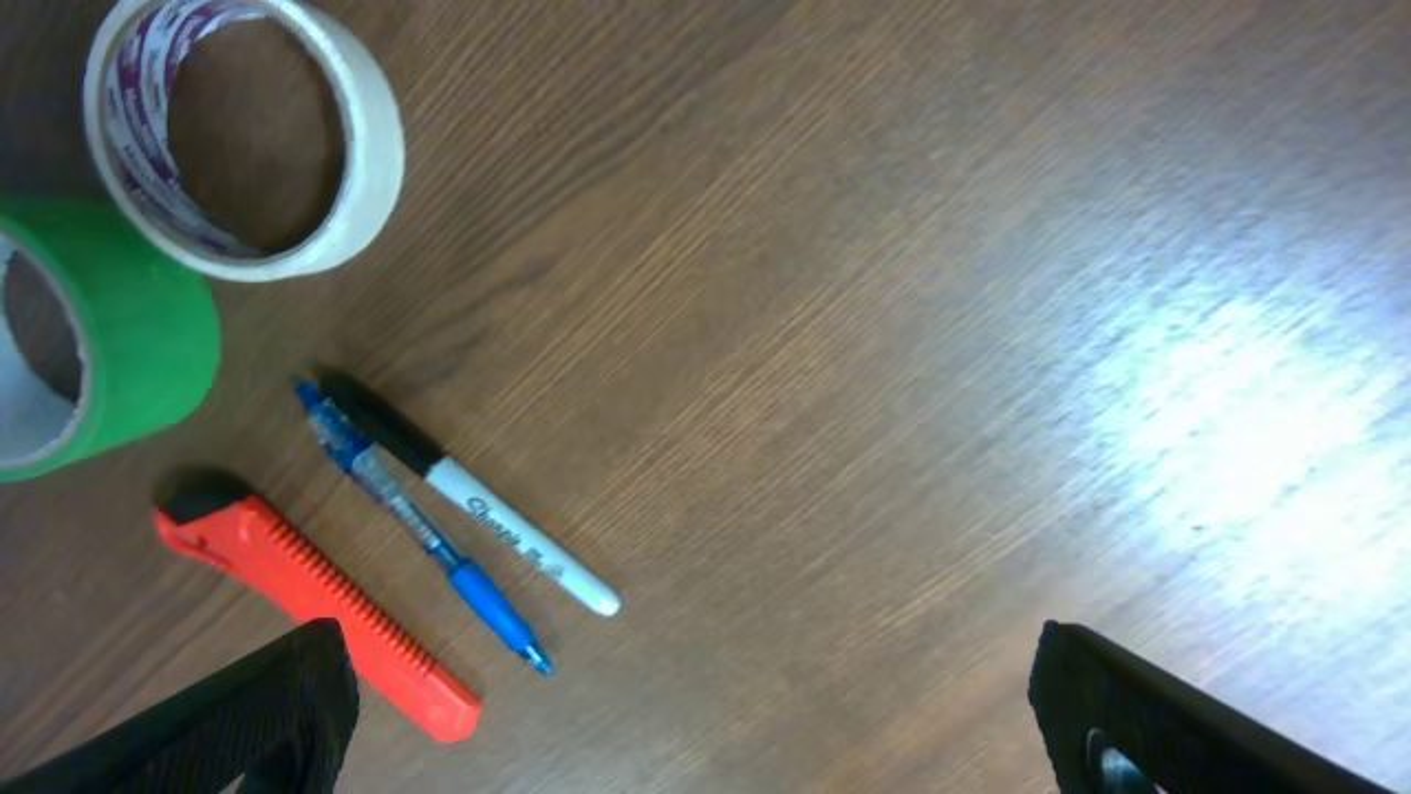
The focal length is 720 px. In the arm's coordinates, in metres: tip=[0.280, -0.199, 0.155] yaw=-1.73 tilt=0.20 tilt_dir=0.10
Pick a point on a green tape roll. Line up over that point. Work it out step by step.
Green tape roll: pixel (139, 307)
Where the gripper would land: (725, 383)
Error right in the picture: about -0.188 m
Error up in the picture: about 0.029 m
Picture right, in the arm's axes = (cos(yaw), sin(yaw)) = (cos(-1.73), sin(-1.73)) = (-0.159, -0.987)
Picture up, in the arm's axes = (-sin(yaw), cos(yaw)) = (0.987, -0.159)
Move = error right * picture right + error up * picture up = -0.188 * (-0.159, -0.987) + 0.029 * (0.987, -0.159) = (0.059, 0.181) m
Goal = tip + move = (0.280, -0.199) + (0.059, 0.181) = (0.339, -0.018) m
Length of the move = sqrt(0.059^2 + 0.181^2) = 0.190 m
Already lined up (within 0.02 m)? 0.190 >= 0.02, so no
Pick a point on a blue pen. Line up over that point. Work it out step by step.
Blue pen: pixel (345, 442)
Where the gripper would land: (725, 383)
Error right in the picture: about -0.139 m
Error up in the picture: about -0.023 m
Picture right, in the arm's axes = (cos(yaw), sin(yaw)) = (cos(-1.73), sin(-1.73)) = (-0.159, -0.987)
Picture up, in the arm's axes = (-sin(yaw), cos(yaw)) = (0.987, -0.159)
Move = error right * picture right + error up * picture up = -0.139 * (-0.159, -0.987) + (-0.023) * (0.987, -0.159) = (-0.001, 0.141) m
Goal = tip + move = (0.280, -0.199) + (-0.001, 0.141) = (0.279, -0.058) m
Length of the move = sqrt((-0.001)^2 + 0.141^2) = 0.141 m
Already lined up (within 0.02 m)? 0.141 >= 0.02, so no
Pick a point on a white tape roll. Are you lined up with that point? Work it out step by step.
White tape roll: pixel (168, 36)
Where the gripper would land: (725, 383)
Error right in the picture: about -0.178 m
Error up in the picture: about 0.112 m
Picture right, in the arm's axes = (cos(yaw), sin(yaw)) = (cos(-1.73), sin(-1.73)) = (-0.159, -0.987)
Picture up, in the arm's axes = (-sin(yaw), cos(yaw)) = (0.987, -0.159)
Move = error right * picture right + error up * picture up = -0.178 * (-0.159, -0.987) + 0.112 * (0.987, -0.159) = (0.139, 0.158) m
Goal = tip + move = (0.280, -0.199) + (0.139, 0.158) = (0.419, -0.041) m
Length of the move = sqrt(0.139^2 + 0.158^2) = 0.210 m
Lined up (within 0.02 m)? 0.210 >= 0.02, so no
